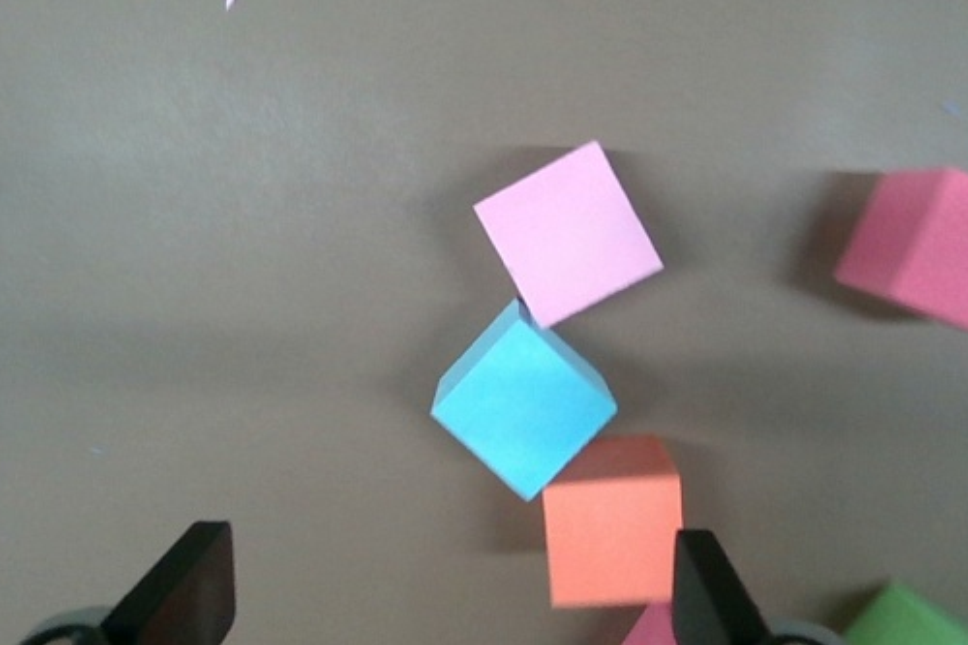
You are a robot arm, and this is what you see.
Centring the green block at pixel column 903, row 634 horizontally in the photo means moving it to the left.
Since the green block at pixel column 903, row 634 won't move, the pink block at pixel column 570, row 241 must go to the right in the image to meet it.
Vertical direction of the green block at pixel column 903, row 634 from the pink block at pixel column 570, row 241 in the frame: down
